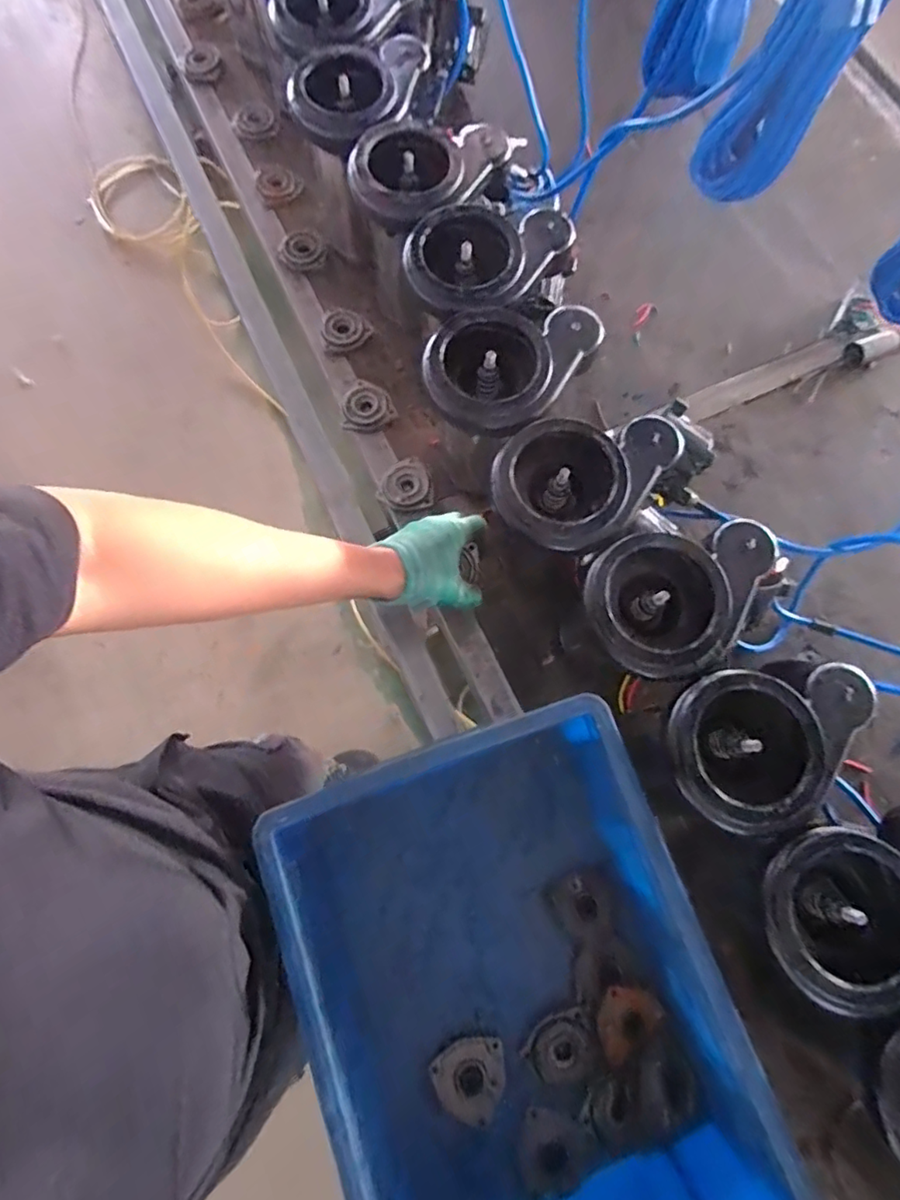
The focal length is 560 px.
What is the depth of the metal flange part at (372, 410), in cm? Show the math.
Edge pixels: (340, 409), (396, 409)
True size ≈ 6.8 cm
Apparent size = 396 − 340 = 56 px
Distance = focal length × true size / apparent size = 560 × 6.8 / 56 = 68.0 cm
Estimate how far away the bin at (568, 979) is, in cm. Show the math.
Edge pixels: (582, 694), (757, 1199)
True size ≈ 44.0 cm
Apparent size = √((757 − 582)² + (1199 − 694)²) = 534 px
Distance = focal length × true size / apparent size = 560 × 44.0 / 534 = 46.1 cm
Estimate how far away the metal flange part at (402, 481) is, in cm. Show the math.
Edge pixels: (378, 489), (434, 489)
True size ≈ 6.6 cm
Apparent size = 434 − 378 = 56 px
Distance = focal length × true size / apparent size = 560 × 6.6 / 56 = 66.0 cm
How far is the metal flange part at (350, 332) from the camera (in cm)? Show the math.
Edge pixels: (321, 331), (374, 331)
True size ≈ 6.9 cm
Apparent size = 374 − 321 = 53 px
Distance = focal length × true size / apparent size = 560 × 6.9 / 53 = 72.9 cm
